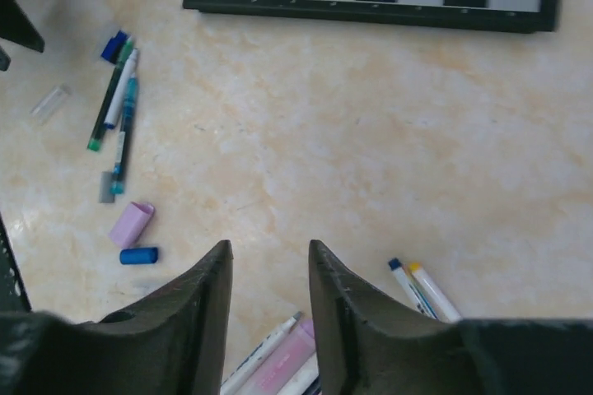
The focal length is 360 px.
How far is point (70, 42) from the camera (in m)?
0.374
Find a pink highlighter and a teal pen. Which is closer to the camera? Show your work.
Pink highlighter: at (296, 350), depth ≈ 28.8 cm
Teal pen: at (130, 96), depth ≈ 34.6 cm
Compare the depths: 28.8 < 34.6
Closer to the camera: pink highlighter
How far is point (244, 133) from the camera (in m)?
0.329
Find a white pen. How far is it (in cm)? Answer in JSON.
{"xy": [268, 345], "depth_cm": 29.4}
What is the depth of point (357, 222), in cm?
30.3
